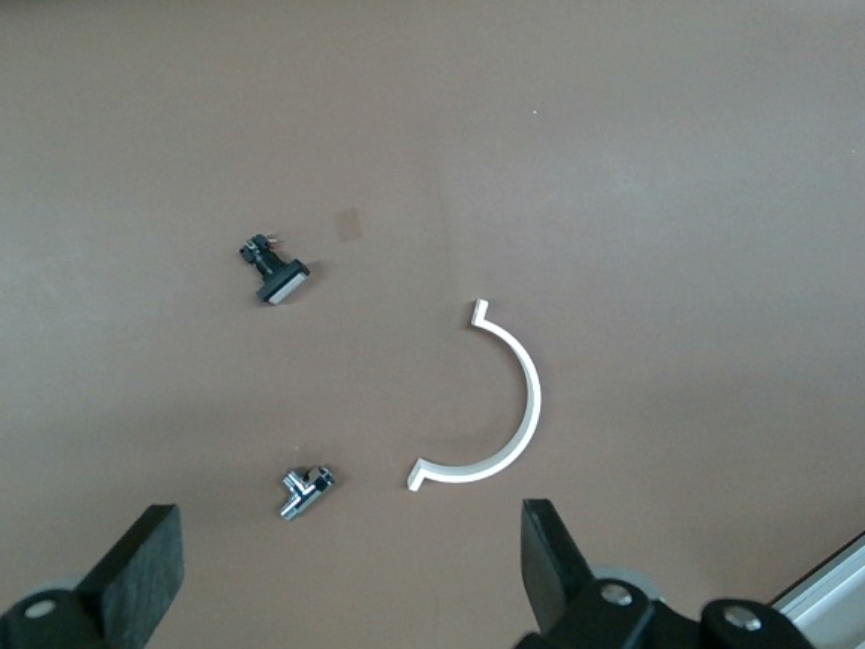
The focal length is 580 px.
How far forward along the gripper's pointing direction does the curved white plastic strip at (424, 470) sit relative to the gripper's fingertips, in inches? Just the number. 14.9
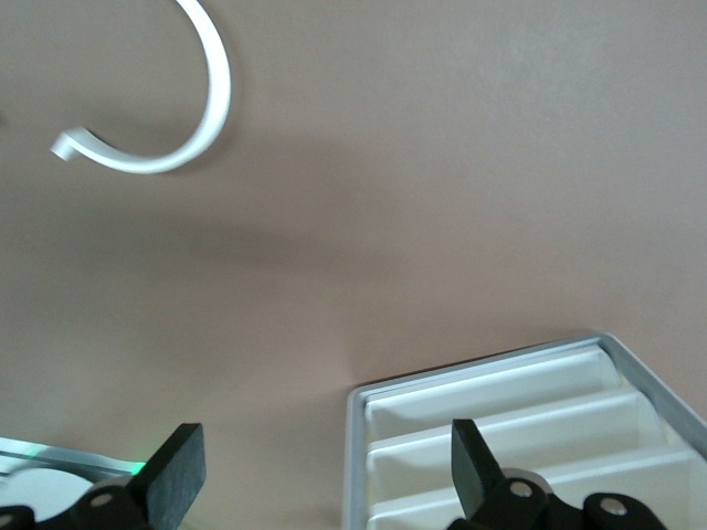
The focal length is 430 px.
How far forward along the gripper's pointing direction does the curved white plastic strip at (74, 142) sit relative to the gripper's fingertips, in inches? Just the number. 8.3
